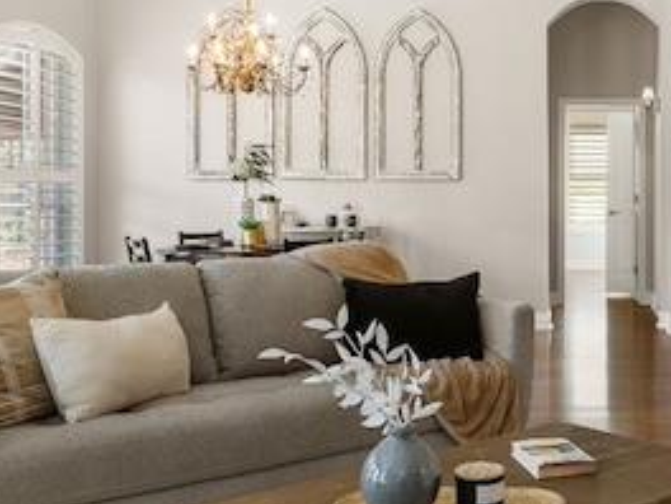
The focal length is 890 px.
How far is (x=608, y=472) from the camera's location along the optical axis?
2057mm

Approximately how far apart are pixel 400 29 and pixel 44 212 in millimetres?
2977

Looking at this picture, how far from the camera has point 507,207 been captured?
22.8ft

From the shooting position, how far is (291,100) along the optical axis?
23.7ft

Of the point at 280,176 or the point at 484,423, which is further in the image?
the point at 280,176

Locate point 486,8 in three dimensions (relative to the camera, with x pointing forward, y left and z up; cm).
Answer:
(689, -120, 193)

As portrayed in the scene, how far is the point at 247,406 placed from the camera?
277 centimetres

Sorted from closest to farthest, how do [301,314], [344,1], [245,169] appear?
[301,314] → [245,169] → [344,1]

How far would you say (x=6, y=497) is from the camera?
7.97 feet

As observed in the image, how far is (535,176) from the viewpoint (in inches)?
270

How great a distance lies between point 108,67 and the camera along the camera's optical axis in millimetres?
7547

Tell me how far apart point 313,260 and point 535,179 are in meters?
3.72

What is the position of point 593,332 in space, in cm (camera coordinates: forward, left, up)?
(676, -202, -63)

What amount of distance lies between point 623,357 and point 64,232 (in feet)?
14.2

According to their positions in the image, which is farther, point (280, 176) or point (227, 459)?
point (280, 176)

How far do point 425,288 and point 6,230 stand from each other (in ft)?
13.8

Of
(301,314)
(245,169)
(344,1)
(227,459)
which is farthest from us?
(344,1)

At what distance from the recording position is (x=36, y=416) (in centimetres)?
274

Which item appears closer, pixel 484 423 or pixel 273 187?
pixel 484 423

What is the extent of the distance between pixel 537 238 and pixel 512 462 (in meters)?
4.94

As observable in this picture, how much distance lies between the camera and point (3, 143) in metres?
6.61

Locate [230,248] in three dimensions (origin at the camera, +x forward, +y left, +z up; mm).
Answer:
(5861, 633, 32)

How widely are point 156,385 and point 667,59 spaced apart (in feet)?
16.8
